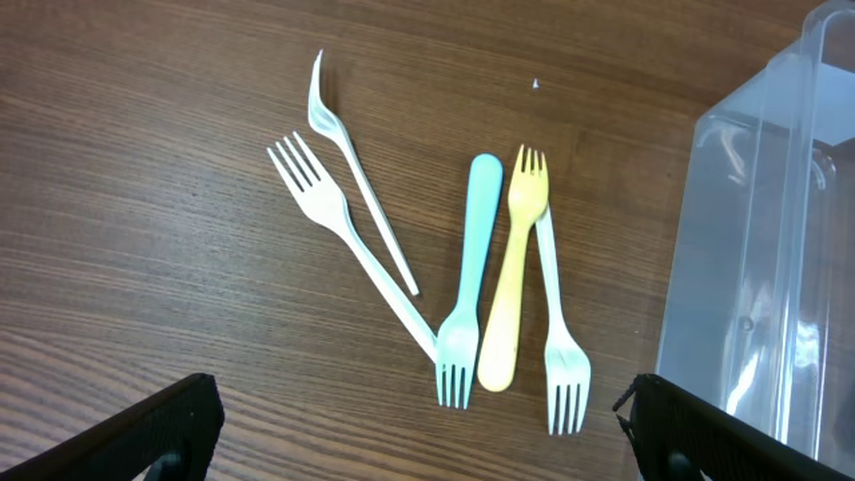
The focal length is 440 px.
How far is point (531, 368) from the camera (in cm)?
26.5
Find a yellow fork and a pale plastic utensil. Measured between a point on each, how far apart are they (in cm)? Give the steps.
Yellow fork: pixel (529, 181), depth: about 28.3 cm
Pale plastic utensil: pixel (458, 336), depth: about 26.0 cm
Offset across the image: about 10.7 cm
Depth offset = 28.3 - 26.0 = 2.3 cm
Straight-line distance = sqrt(offset across the image^2 + depth offset^2) = sqrt(10.7^2 + 2.3^2) = 10.9 cm
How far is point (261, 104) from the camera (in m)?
0.284
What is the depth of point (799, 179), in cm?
19.8
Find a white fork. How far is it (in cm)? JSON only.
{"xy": [568, 365], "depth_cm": 26.2}
